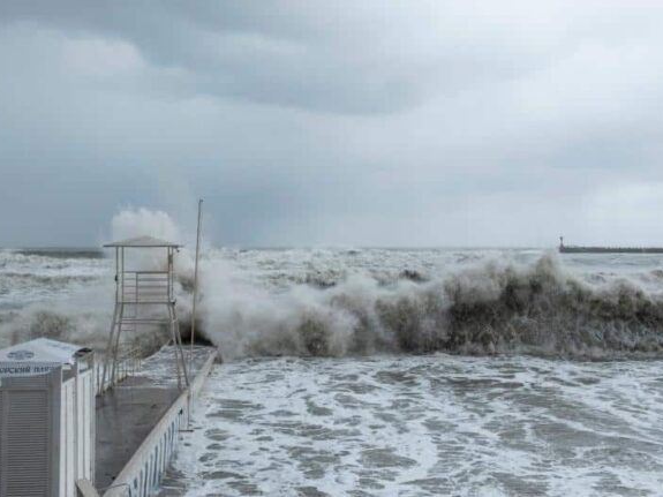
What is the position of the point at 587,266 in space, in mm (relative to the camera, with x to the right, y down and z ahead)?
(20249, 1469, 53730)

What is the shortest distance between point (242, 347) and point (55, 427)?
14734 mm

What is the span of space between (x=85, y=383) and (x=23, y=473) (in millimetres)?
902

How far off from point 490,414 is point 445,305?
10.2 m

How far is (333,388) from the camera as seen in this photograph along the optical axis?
14.7 meters

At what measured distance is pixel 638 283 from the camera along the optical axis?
23871 millimetres

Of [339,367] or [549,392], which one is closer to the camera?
[549,392]

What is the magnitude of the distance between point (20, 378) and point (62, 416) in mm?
446

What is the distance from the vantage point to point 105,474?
7.11 m

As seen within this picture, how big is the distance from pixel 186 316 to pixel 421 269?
19.7 meters

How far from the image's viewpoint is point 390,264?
46339 millimetres

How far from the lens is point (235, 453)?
382 inches

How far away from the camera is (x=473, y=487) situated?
8.37 m

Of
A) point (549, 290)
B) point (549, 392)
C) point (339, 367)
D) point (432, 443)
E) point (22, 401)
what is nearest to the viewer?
point (22, 401)

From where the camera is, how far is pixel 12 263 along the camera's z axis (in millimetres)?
46163

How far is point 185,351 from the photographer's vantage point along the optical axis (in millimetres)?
17415

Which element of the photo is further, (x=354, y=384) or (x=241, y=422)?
(x=354, y=384)

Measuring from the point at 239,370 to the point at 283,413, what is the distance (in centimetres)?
507

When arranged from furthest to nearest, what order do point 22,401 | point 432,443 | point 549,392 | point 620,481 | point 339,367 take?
point 339,367 > point 549,392 > point 432,443 > point 620,481 > point 22,401

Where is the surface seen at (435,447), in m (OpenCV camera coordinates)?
(1.55, 2.99, 10.09)

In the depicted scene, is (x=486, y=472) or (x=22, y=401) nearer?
(x=22, y=401)

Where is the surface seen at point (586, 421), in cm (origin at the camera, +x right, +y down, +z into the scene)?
(438, 298, 1167)

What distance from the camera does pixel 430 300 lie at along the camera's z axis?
22.4 m
